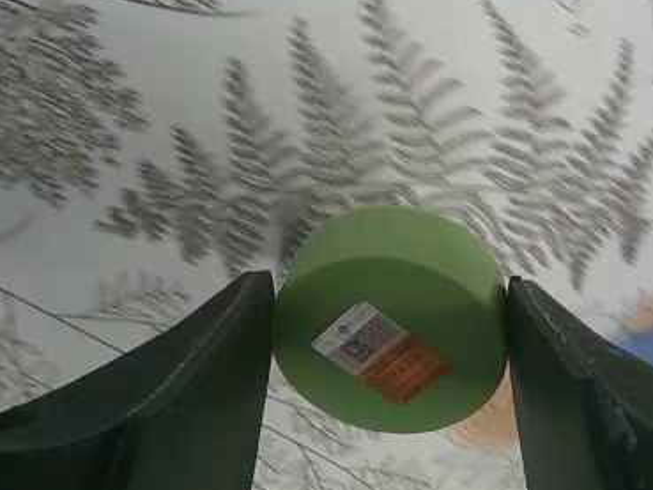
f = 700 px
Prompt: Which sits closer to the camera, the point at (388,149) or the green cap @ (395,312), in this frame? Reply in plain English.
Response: Between the point at (388,149) and the green cap @ (395,312), the one more in the foreground is the green cap @ (395,312).

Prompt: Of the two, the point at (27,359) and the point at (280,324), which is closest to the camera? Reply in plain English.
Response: Out of the point at (27,359) and the point at (280,324), closest to the camera is the point at (280,324).

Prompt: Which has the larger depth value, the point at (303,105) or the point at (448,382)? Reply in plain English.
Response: Between the point at (303,105) and the point at (448,382), the one lying at greater depth is the point at (303,105).

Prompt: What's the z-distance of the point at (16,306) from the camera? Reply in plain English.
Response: The depth of the point at (16,306) is 182 millimeters.

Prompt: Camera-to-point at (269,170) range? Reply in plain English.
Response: Relative to the camera, the point at (269,170) sits at a depth of 177 millimeters.

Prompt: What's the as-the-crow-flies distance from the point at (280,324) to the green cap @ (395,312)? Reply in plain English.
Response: The straight-line distance between the point at (280,324) and the green cap @ (395,312) is 24 millimeters.

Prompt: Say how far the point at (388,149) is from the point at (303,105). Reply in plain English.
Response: The Euclidean distance from the point at (388,149) to the point at (303,105) measures 25 millimeters.

